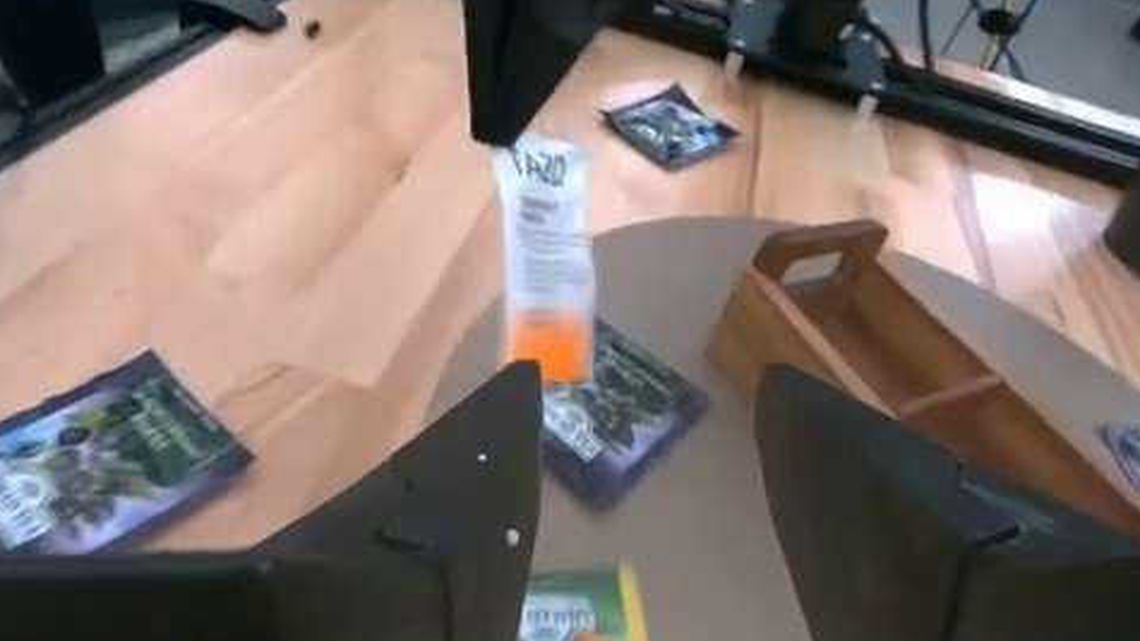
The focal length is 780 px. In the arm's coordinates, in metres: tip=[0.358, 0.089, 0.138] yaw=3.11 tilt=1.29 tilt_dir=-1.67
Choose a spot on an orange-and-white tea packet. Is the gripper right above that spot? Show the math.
Orange-and-white tea packet: pixel (541, 258)
Going straight down, the gripper lands: below the picture
Offset right in the picture ~ -0.010 m
Offset up in the picture ~ 0.106 m
Picture right, in the arm's axes = (cos(yaw), sin(yaw)) = (cos(3.11), sin(3.11)) = (-1.000, 0.032)
Picture up, in the arm's axes = (-sin(yaw), cos(yaw)) = (-0.032, -1.000)
Move = offset right * picture right + offset up * picture up = -0.010 * (-1.000, 0.032) + 0.106 * (-0.032, -1.000) = (0.007, -0.106) m
Target = tip + move = (0.358, 0.089) + (0.007, -0.106) = (0.365, -0.017) m
Distance to move = sqrt(0.007**2 + (-0.106)**2) = 0.106 m
Lined up (within 0.02 m)? 0.106 >= 0.02, so no
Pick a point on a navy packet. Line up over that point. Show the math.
Navy packet: pixel (606, 409)
Going straight down, the gripper lands: below the picture
Offset right in the picture ~ 0.030 m
Offset up in the picture ~ 0.129 m
Picture right, in the arm's axes = (cos(yaw), sin(yaw)) = (cos(3.11), sin(3.11)) = (-1.000, 0.032)
Picture up, in the arm's axes = (-sin(yaw), cos(yaw)) = (-0.032, -1.000)
Move = offset right * picture right + offset up * picture up = 0.030 * (-1.000, 0.032) + 0.129 * (-0.032, -1.000) = (-0.034, -0.128) m
Target = tip + move = (0.358, 0.089) + (-0.034, -0.128) = (0.324, -0.039) m
Distance to move = sqrt((-0.034)**2 + (-0.128)**2) = 0.132 m
Lined up before the move (within 0.02 m)? 0.132 >= 0.02, so no
